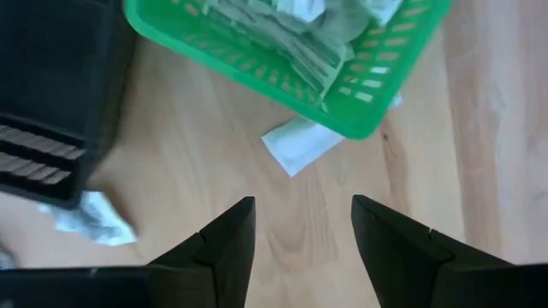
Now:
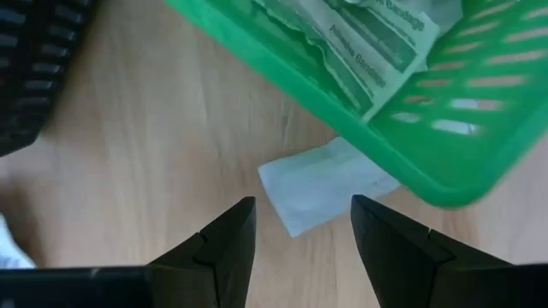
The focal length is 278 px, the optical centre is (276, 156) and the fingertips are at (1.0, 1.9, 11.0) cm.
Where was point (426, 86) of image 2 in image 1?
[353, 70]
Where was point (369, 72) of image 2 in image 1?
[318, 69]
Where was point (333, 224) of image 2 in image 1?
[315, 163]
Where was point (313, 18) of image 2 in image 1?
[279, 39]
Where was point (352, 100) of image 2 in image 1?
[312, 86]
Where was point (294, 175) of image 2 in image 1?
[285, 138]
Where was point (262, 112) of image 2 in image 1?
[256, 100]
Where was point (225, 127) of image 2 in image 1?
[235, 115]
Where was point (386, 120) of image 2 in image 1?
[333, 95]
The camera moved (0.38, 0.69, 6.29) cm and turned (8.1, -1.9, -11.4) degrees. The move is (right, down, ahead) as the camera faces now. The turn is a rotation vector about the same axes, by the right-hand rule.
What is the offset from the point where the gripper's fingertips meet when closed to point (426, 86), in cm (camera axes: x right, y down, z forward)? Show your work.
In image 1: (353, 70)
Lens distortion: small
Without the rotation = (353, 70) rotated by (-8.1, 1.9, 11.4) degrees = (372, 128)
Disparity in x = 372 − 426 = -54 px
Pixels from centre = 372 − 276 = 96 px
Depth = (focal length × move right − pixels from centre × move ahead) / disparity = (278 × 0.38 − 96 × 6.29) / (-54) = (105.64 − 603.84) / (-54) = -498.2 / (-54) = 9.2 cm
Right of the camera = (x − centre x) × depth / focal length = (426 − 276) × 9.2 / 278 = 5.0 cm
Down from the camera = (y − centre y) × depth / focal length = (86 − 156) × 9.2 / 278 = -2.3 cm
Offset = (right, down, depth) − fingertips = (5.0, -2.3, 9.2) − (1.0, 1.9, 11.0) = (4.0, -4.2, -1.8) cm
If I closed now, would that point be between the fingertips? no
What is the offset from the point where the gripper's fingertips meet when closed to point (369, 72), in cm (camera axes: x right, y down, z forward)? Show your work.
In image 1: (318, 69)
Lens distortion: small
Without the rotation = (318, 69) rotated by (-8.1, 1.9, 11.4) degrees = (338, 120)
Disparity in y = 120 − 72 = 48 px
Pixels from centre = 120 − 156 = -36 px
Depth = (focal length × move down − pixels from centre × move ahead) / disparity = (278 × 0.69 − (-36) × 6.29) / 48 = (191.82 − (-226.44)) / 48 = 418.26 / 48 = 8.7 cm
Right of the camera = (x − centre x) × depth / focal length = (369 − 276) × 8.7 / 278 = 2.9 cm
Down from the camera = (y − centre y) × depth / focal length = (72 − 156) × 8.7 / 278 = -2.6 cm
Offset = (right, down, depth) − fingertips = (2.9, -2.6, 8.7) − (1.0, 1.9, 11.0) = (1.9, -4.5, -2.3) cm
If I closed now, would that point be between the fingertips? no
